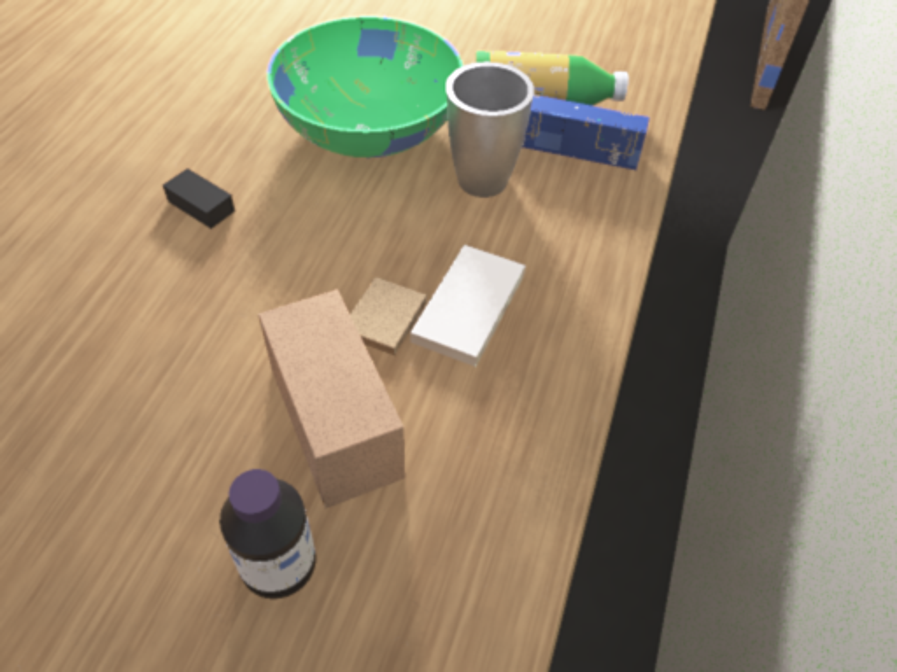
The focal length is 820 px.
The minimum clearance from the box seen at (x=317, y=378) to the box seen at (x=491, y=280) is 5.5 cm.
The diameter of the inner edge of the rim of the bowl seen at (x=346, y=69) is 19.2 cm.
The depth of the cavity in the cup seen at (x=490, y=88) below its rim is 10.7 cm.
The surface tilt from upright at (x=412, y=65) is 38°.
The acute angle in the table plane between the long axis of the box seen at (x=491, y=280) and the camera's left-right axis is 66°.
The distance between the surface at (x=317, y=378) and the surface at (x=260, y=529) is 12.7 cm.
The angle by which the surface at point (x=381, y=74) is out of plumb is 48°.
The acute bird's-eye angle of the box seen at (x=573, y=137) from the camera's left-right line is 16°.
